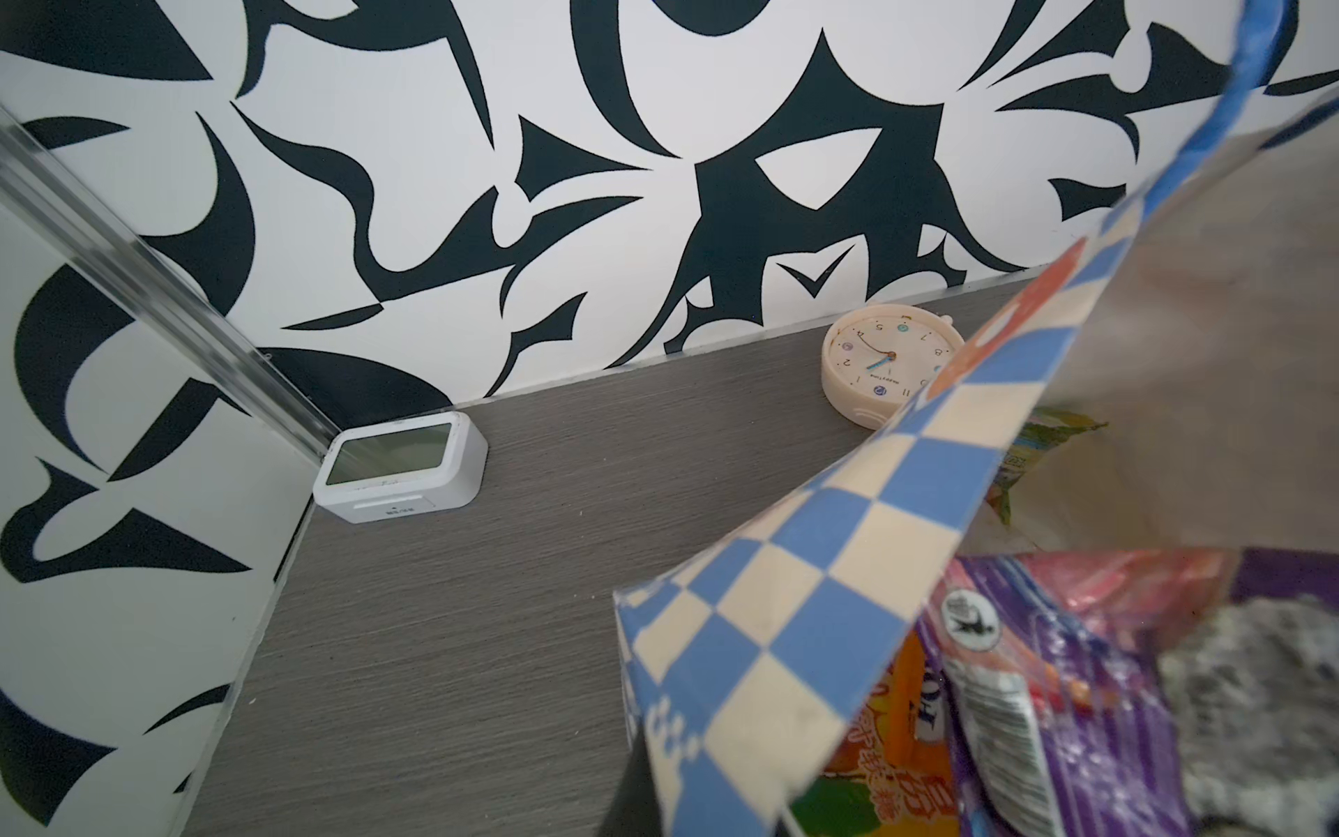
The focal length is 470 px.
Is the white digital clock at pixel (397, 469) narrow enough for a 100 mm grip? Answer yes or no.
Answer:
Yes.
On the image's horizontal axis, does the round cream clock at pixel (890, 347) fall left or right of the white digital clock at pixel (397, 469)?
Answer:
Right.
